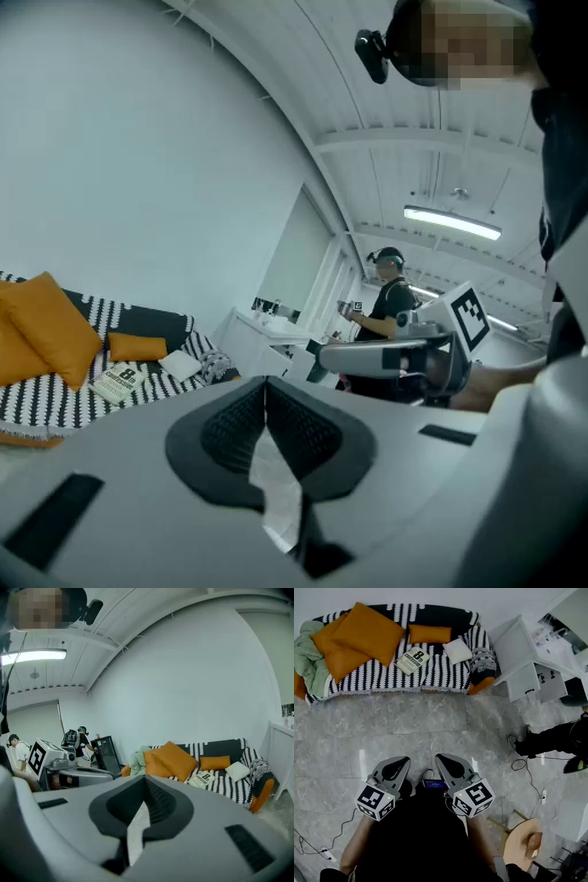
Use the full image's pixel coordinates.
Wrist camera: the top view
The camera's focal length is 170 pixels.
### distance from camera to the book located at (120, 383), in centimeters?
50.7

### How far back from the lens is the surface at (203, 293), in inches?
50.9

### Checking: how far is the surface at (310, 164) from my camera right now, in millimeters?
1989

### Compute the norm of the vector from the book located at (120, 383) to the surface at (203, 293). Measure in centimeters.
89.4

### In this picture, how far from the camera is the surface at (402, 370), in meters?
0.147

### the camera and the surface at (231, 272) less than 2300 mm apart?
Yes.

